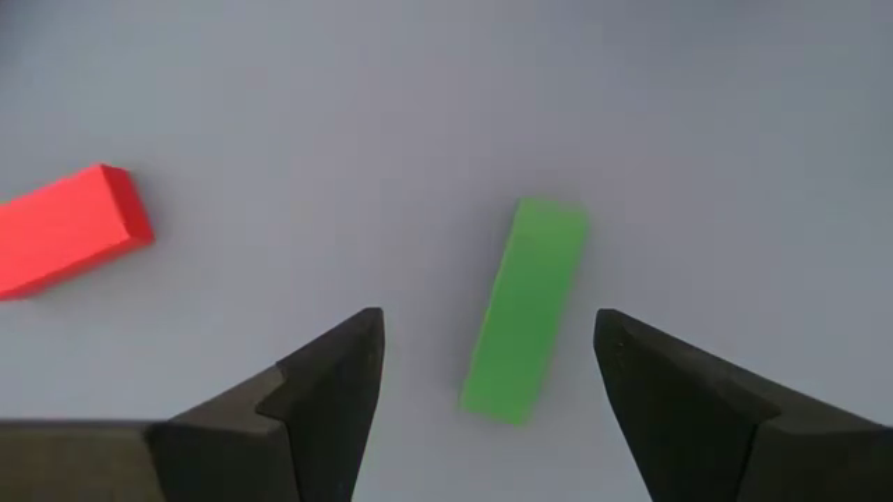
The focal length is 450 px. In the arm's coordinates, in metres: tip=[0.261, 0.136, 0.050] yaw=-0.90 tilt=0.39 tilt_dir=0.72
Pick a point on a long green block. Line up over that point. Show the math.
Long green block: pixel (526, 307)
Where the gripper would land: (483, 318)
Gap right in the picture ≈ 0.014 m
Gap up in the picture ≈ 0.003 m
Picture right, in the arm's axes = (cos(yaw), sin(yaw)) = (cos(-0.90), sin(-0.90)) = (0.622, -0.783)
Picture up, in the arm's axes = (-sin(yaw), cos(yaw)) = (0.783, 0.622)
Move = gap right × picture right + gap up × picture up = 0.014 × (0.622, -0.783) + 0.003 × (0.783, 0.622) = (0.011, -0.009) m
Target = tip + move = (0.261, 0.136) + (0.011, -0.009) = (0.272, 0.127) m
Distance to move = √(0.011² + (-0.009)²) = 0.014 m
Lined up before moving (within 0.02 m)? 0.014 < 0.02, so yes
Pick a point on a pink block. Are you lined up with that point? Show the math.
Pink block: pixel (70, 230)
Where the gripper would land: (483, 318)
Gap right in the picture ≈ -0.143 m
Gap up in the picture ≈ 0.031 m
Picture right, in the arm's axes = (cos(yaw), sin(yaw)) = (cos(-0.90), sin(-0.90)) = (0.622, -0.783)
Picture up, in the arm's axes = (-sin(yaw), cos(yaw)) = (0.783, 0.622)
Move = gap right × picture right + gap up × picture up = -0.143 × (0.622, -0.783) + 0.031 × (0.783, 0.622) = (-0.065, 0.131) m
Target = tip + move = (0.261, 0.136) + (-0.065, 0.131) = (0.196, 0.267) m
Distance to move = √((-0.065)² + 0.131²) = 0.146 m
Lined up (within 0.02 m)? 0.146 ≥ 0.02, so no
